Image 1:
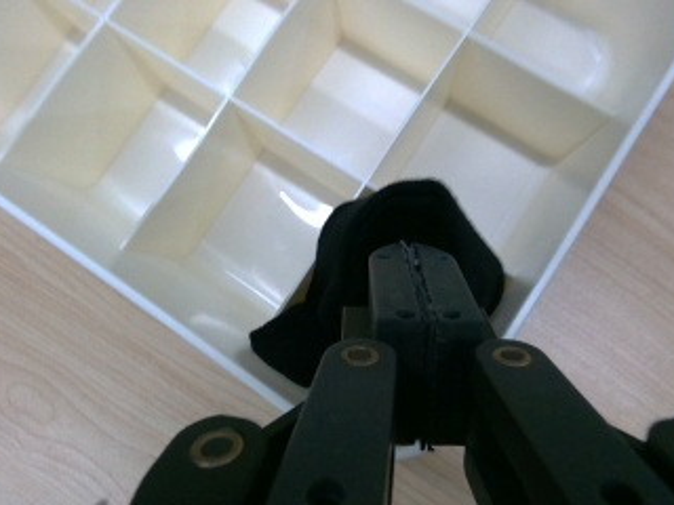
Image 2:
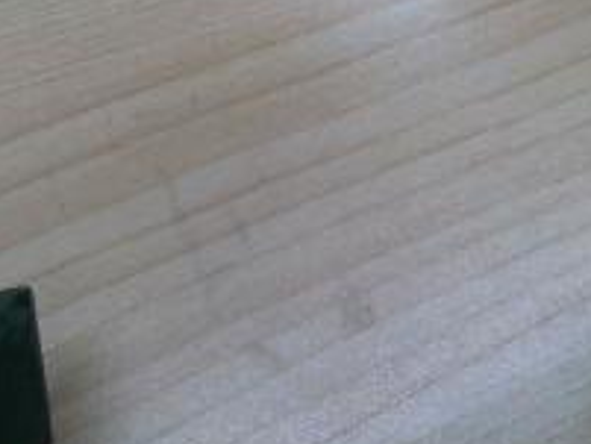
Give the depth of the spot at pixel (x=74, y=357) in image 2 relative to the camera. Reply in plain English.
I'd estimate 3.9 inches.
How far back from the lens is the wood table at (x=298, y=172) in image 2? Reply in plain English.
It's 4.7 inches away.
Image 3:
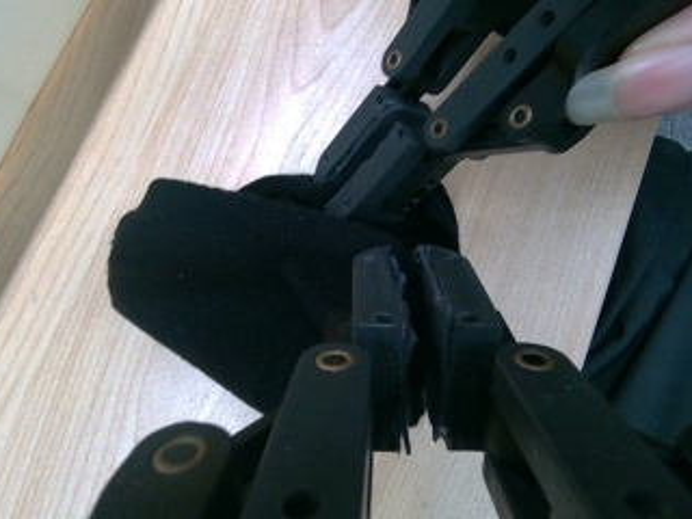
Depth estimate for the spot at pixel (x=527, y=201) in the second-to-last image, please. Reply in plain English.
Depth: 4.5 inches.
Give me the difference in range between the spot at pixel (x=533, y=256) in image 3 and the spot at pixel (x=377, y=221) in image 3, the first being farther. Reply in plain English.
Around 1.2 inches, I think.
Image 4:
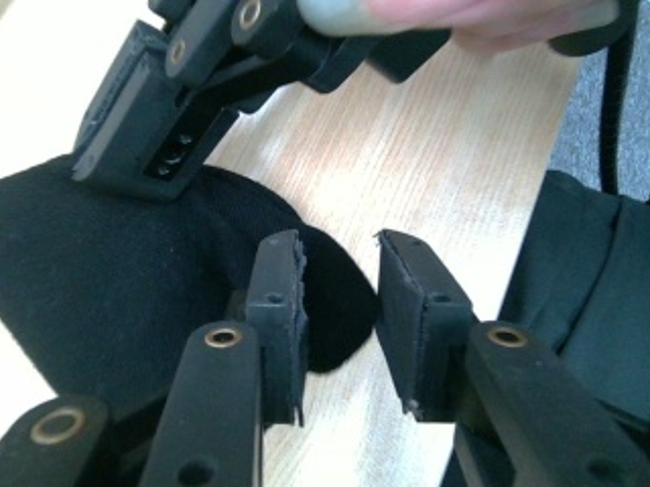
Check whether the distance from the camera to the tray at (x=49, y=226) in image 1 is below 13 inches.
yes
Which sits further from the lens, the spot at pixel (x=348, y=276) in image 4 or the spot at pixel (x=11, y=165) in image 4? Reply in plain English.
My answer is the spot at pixel (x=11, y=165) in image 4.
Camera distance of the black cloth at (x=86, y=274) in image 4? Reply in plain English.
Depth: 4.3 inches.
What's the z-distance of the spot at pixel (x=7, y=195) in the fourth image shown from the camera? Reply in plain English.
That's 3.6 inches.
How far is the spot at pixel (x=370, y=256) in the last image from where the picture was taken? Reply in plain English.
5.8 inches.
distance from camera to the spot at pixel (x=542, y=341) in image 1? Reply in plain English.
The camera is 7.2 inches from the spot at pixel (x=542, y=341) in image 1.
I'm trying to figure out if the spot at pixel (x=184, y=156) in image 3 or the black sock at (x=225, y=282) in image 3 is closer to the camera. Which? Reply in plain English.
Should be the black sock at (x=225, y=282) in image 3.
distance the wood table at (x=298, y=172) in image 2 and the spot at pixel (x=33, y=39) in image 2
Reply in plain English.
My estimate is 2.6 inches.
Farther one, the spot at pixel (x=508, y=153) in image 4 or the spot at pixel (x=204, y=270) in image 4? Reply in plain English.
The spot at pixel (x=508, y=153) in image 4 is further.
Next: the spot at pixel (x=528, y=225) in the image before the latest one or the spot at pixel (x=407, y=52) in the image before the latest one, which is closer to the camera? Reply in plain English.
Looks like the spot at pixel (x=407, y=52) in the image before the latest one.
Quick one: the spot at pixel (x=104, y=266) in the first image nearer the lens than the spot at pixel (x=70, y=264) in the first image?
yes
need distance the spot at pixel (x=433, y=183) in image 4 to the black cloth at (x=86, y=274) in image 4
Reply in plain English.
The distance is about 4.5 inches.
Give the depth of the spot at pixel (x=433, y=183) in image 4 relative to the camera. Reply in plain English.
Around 6.1 inches.
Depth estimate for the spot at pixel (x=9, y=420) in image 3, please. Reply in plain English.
The camera is 6.4 inches from the spot at pixel (x=9, y=420) in image 3.
